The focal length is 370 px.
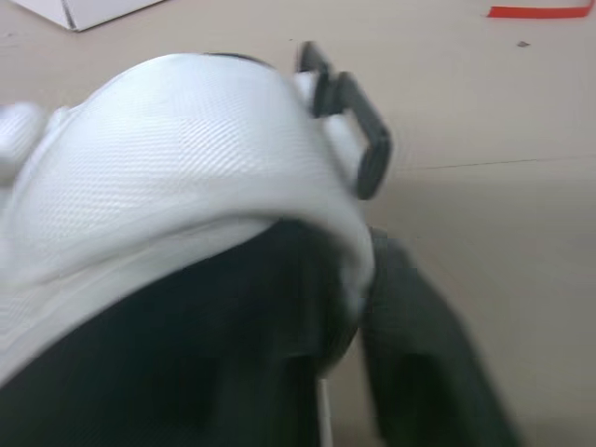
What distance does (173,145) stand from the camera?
75mm

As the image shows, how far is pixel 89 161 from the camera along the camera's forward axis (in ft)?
0.26

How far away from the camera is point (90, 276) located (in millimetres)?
68

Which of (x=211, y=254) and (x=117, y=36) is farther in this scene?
(x=117, y=36)

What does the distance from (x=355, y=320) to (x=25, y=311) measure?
64mm

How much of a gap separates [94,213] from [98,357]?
0.088 feet

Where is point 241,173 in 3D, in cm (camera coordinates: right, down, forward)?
(-1.1, -0.9, 6.8)

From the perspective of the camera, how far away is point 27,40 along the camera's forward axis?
264 millimetres

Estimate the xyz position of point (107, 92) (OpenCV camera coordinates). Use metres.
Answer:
(-0.052, -0.035, 0.098)

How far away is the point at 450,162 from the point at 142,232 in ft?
0.46

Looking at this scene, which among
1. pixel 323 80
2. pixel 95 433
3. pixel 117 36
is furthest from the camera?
pixel 117 36

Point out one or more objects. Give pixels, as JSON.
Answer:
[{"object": "white mesh band", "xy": [178, 150]}]

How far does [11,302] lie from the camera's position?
0.241 feet

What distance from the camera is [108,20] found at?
288 millimetres

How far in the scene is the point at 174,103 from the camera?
88 mm

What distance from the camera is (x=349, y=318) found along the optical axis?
0.07 metres

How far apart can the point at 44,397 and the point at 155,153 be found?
0.155 ft

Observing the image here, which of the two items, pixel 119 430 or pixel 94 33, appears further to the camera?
pixel 94 33
